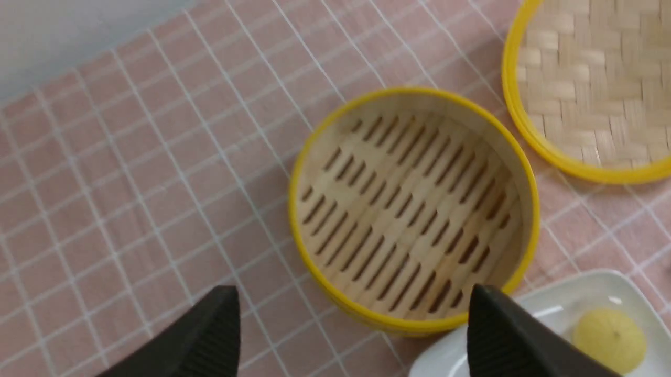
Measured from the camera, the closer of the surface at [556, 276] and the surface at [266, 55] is the surface at [556, 276].
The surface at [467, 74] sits 0.52 m from the camera.
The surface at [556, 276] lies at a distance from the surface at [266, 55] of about 0.38 m.
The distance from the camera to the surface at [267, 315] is 0.45 m.
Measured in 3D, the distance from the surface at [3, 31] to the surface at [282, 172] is 0.32 m.
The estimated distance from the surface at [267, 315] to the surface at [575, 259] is 0.30 m.
